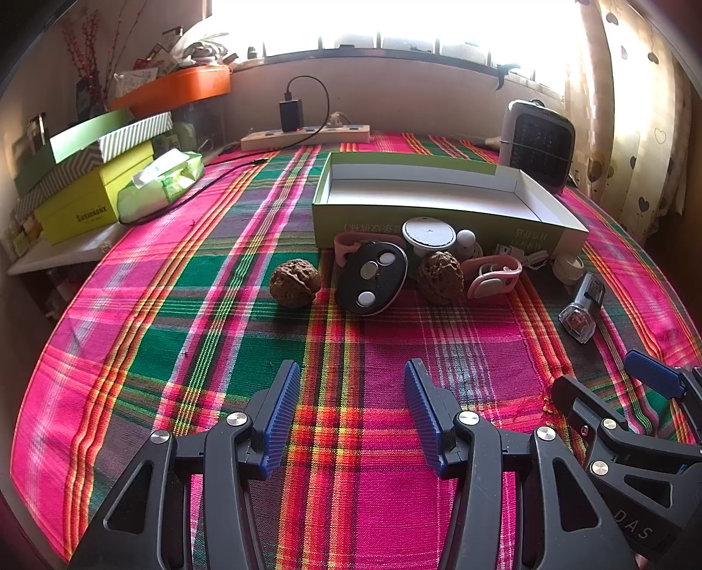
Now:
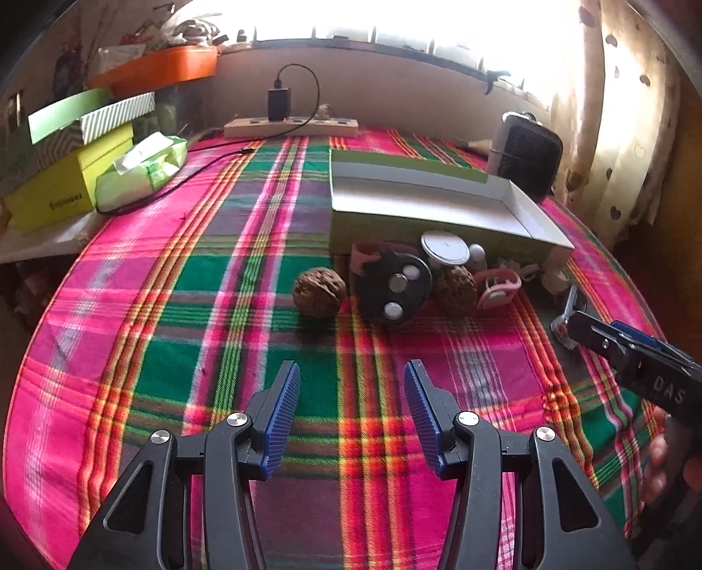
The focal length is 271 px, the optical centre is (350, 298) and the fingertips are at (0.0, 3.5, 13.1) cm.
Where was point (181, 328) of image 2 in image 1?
[175, 318]
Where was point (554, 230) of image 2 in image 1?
[567, 216]
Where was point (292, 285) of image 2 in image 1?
[270, 277]
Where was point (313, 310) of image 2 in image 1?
[285, 299]
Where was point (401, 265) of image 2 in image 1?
[378, 253]
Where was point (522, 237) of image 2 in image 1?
[524, 220]
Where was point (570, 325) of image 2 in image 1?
[583, 316]
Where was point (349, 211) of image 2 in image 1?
[330, 204]
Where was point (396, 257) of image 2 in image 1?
[374, 246]
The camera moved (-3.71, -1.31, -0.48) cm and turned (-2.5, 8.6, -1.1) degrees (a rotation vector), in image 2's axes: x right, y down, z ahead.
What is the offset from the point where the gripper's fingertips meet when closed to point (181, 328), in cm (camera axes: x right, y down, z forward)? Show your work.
Same point in image 1: (175, 318)
Lens distortion: too large to triangulate
Depth by eye ≈ 13.8 cm
Right of the camera ≈ -10.1 cm
Down from the camera ≈ 1.8 cm
Offset = (right, down, depth) − fingertips = (-10.1, 1.8, 13.8) − (0.0, 3.5, 13.1) = (-10.1, -1.7, 0.7) cm
If I closed now, would that point be between the fingertips? no
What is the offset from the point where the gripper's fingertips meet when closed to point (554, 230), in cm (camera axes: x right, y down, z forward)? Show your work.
Same point in image 1: (567, 216)
Lens distortion: noticeable, but triangulation still works here
Corrected for the turn = (567, 216) rotated by (2.5, -8.6, 1.1) degrees = (511, 215)
Disparity in x = 511 − 554 = -43 px
Pixels from centre = 511 − 350 = 161 px
Depth = (focal length × move right − pixels from centre × move ahead) / disparity = (271 × (-3.71) − 161 × (-0.48)) / (-43) = (-1005.41 − (-77.28)) / (-43) = -928.13 / (-43) = 21.6 cm
Right of the camera ≈ 21.2 cm
Down from the camera ≈ -7.1 cm
Offset = (right, down, depth) − fingertips = (21.2, -7.1, 21.6) − (0.0, 3.5, 13.1) = (21.2, -10.6, 8.5) cm
If I closed now, would that point be between the fingertips? no
